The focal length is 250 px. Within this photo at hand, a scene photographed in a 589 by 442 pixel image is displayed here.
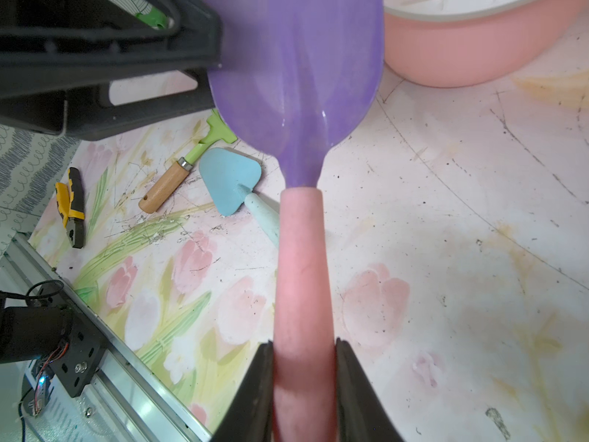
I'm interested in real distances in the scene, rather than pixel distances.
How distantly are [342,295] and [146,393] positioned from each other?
0.251m

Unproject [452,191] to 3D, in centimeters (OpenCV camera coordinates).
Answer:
(13.9, -2.4, 21.3)

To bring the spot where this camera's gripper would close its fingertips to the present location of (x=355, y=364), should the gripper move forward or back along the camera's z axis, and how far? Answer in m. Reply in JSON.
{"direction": "back", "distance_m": 0.030}

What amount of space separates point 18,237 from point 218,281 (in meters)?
0.524

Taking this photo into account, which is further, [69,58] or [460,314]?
[460,314]

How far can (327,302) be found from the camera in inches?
3.17

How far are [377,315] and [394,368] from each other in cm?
3.9

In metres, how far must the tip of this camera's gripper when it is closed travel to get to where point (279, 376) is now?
0.026

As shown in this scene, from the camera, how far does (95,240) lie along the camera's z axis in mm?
409

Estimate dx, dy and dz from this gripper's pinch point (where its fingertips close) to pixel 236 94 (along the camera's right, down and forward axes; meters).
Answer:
(-0.027, -0.097, 0.006)

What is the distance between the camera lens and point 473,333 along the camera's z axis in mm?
182

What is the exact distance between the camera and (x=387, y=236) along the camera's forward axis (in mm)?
226

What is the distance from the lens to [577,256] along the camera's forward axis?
6.66 inches

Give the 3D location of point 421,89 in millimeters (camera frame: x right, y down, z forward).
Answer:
(132, -127, 250)

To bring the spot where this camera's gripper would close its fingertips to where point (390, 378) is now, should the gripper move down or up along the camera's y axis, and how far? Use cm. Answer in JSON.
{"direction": "down", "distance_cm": 6.7}

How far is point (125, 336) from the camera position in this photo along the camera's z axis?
326mm

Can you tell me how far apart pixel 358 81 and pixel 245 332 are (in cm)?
24.0

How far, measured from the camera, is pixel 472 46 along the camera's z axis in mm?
179

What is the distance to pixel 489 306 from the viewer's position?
0.599 ft

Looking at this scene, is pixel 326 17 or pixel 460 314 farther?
pixel 460 314

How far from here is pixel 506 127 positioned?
20.8 cm

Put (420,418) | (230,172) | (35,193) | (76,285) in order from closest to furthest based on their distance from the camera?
(420,418) < (230,172) < (76,285) < (35,193)

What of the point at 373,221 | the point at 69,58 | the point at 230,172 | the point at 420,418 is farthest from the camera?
the point at 230,172

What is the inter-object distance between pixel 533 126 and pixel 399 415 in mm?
244

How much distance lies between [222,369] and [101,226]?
0.317 metres

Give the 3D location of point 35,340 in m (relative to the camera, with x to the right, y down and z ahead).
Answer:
(-0.333, 0.143, 0.331)

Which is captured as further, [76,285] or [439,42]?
[76,285]
